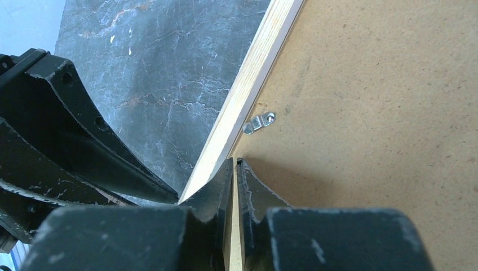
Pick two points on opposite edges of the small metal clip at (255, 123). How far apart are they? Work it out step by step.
True size ≈ 2.3 cm
Endpoints: (242, 130), (275, 114)
Size in the image = √((275 − 242)² + (130 − 114)²) = 37 px
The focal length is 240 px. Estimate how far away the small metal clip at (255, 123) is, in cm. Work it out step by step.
Distance = focal length × true size / size in the image = 240 × 2.3 / 37 = 14.9 cm
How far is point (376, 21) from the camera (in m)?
0.117
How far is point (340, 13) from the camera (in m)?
0.127
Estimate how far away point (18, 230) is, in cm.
13.4
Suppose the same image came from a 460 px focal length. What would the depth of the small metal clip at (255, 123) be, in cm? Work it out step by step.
Distance = focal length × true size / size in the image = 460 × 2.3 / 37 = 28.6 cm
